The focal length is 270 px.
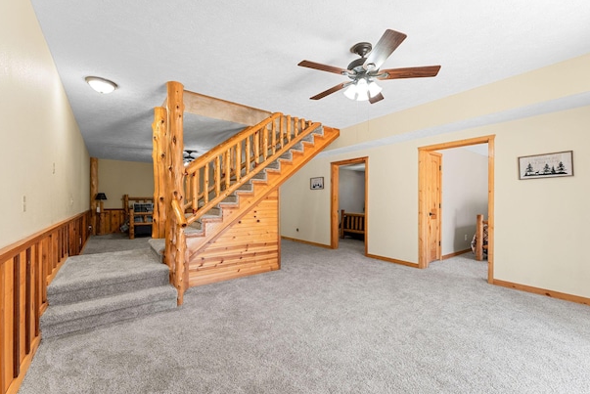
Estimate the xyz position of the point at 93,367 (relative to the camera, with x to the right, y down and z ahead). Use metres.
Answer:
(-1.37, 1.16, 1.81)

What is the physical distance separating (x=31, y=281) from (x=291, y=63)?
9.38 ft

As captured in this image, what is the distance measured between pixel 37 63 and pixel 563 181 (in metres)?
5.30

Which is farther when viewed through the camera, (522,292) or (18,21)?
(522,292)

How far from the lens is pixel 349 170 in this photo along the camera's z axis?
30.5 feet

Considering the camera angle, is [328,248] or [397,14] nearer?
[397,14]

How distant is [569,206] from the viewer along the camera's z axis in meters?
3.10

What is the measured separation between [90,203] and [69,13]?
23.0 feet

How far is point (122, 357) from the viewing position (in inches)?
75.6

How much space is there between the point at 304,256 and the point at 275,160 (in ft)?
6.58

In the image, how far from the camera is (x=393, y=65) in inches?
109

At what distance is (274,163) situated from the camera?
4468mm

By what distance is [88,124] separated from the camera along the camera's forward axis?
4.76 meters

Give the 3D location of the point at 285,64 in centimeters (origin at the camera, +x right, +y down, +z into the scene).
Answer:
(-10, -138, 278)

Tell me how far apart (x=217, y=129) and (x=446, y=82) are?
12.3 feet

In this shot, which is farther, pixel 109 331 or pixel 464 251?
pixel 464 251

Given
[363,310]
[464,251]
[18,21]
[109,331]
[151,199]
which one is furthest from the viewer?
[151,199]

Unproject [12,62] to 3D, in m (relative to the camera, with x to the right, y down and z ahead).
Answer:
(-1.65, -0.79, 1.55)

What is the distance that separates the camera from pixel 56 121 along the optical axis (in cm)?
277

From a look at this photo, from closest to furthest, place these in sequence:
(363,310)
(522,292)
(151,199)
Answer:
(363,310) < (522,292) < (151,199)

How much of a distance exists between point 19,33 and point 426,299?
4.13 meters

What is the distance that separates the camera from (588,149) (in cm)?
299

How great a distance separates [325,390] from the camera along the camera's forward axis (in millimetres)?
1600
